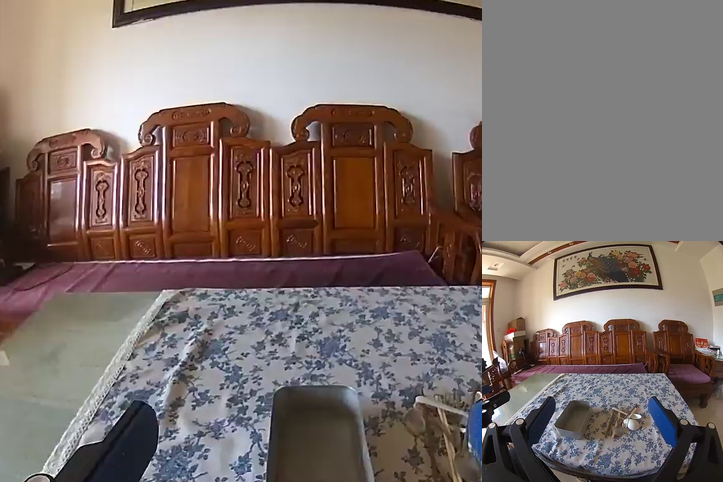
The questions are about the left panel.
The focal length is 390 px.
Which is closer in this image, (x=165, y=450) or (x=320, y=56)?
(x=165, y=450)

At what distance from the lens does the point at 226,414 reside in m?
0.553

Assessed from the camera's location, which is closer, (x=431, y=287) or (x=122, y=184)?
(x=431, y=287)

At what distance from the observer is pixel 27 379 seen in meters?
0.671

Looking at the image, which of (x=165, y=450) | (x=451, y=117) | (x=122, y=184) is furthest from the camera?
(x=122, y=184)

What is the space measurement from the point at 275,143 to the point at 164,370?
1.234m

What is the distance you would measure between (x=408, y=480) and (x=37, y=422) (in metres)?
0.594

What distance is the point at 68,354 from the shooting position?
76.3cm

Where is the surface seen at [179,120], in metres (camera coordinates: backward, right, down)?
(-1.690, -0.291, -0.549)

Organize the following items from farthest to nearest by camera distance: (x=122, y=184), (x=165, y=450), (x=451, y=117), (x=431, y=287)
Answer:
(x=122, y=184), (x=451, y=117), (x=431, y=287), (x=165, y=450)

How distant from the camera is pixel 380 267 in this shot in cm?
141.2

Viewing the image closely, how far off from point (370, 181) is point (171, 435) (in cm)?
135.1

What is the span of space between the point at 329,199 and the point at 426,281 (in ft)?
1.823

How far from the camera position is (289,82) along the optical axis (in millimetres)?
1607

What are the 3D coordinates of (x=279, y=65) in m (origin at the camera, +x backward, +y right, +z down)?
(-1.596, 0.140, -0.790)

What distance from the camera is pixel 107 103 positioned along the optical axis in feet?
5.798

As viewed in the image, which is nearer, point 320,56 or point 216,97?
point 320,56

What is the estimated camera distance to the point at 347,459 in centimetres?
43.5

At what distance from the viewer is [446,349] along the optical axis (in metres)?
0.654

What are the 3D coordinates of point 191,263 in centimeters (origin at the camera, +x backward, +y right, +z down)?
(-161.2, -20.7, 9.2)

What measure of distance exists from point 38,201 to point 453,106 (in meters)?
2.098

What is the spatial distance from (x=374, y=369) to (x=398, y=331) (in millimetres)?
162

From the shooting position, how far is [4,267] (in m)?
1.703
